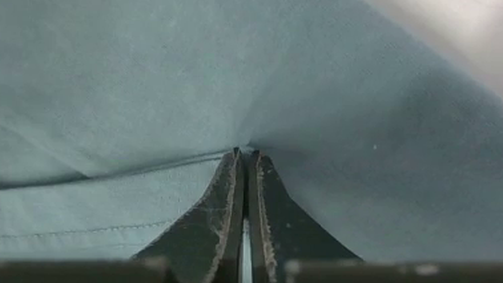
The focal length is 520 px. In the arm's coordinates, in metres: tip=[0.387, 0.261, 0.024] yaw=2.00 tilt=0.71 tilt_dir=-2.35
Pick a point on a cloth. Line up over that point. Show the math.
Cloth: pixel (63, 28)
Where the gripper would land: (253, 162)
Gap right in the picture ≈ -0.060 m
Gap up in the picture ≈ 0.040 m
Picture right, in the arm's axes = (cos(yaw), sin(yaw)) = (cos(2.00), sin(2.00)) = (-0.416, 0.909)
Picture up, in the arm's axes = (-sin(yaw), cos(yaw)) = (-0.909, -0.416)
Move = gap right × picture right + gap up × picture up = -0.060 × (-0.416, 0.909) + 0.040 × (-0.909, -0.416) = (-0.011, -0.071) m
New position = tip + move = (0.387, 0.261) + (-0.011, -0.071) = (0.376, 0.190) m
Distance to move = √((-0.011)² + (-0.071)²) = 0.072 m
Lined up already (within 0.02 m)? 0.072 ≥ 0.02, so no
